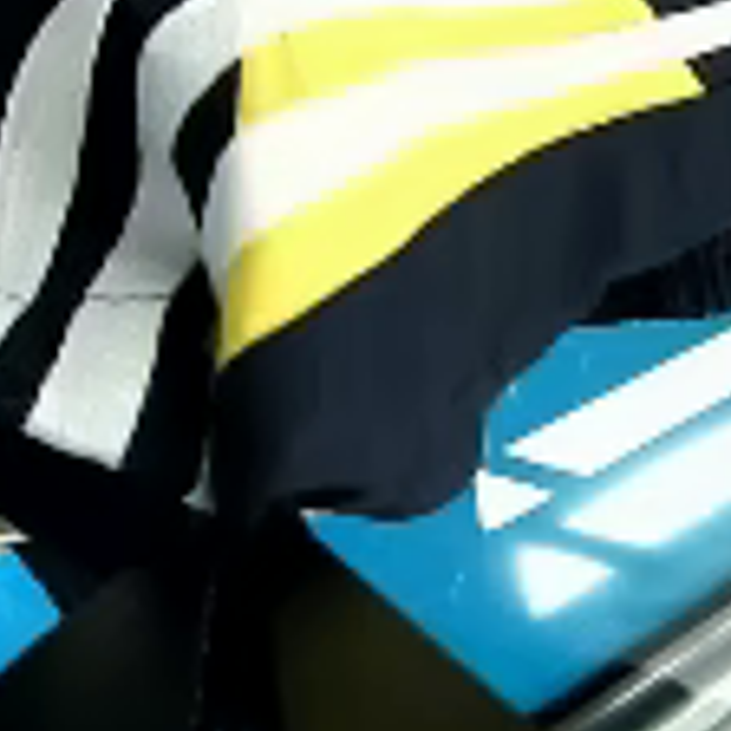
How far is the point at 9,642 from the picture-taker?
1.061 feet

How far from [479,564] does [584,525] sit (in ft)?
0.154

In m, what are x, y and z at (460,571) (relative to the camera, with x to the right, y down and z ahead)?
(0.025, 0.055, 0.430)

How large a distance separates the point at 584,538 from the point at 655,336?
0.063 meters

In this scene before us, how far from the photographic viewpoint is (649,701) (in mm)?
514

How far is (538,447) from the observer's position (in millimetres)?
443

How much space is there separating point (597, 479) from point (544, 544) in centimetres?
2.7

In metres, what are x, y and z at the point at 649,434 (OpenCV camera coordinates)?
(0.084, 0.020, 0.480)

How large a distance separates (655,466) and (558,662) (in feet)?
0.219

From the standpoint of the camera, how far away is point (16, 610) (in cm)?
32.2

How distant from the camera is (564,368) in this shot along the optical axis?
0.444m

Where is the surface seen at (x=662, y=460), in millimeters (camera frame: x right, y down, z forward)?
(90, 29, 490)

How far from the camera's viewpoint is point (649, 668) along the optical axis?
1.672 feet

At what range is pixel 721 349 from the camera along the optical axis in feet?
1.630

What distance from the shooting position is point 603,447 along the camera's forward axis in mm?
466

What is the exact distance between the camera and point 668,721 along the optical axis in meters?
0.528

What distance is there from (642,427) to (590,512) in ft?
0.101
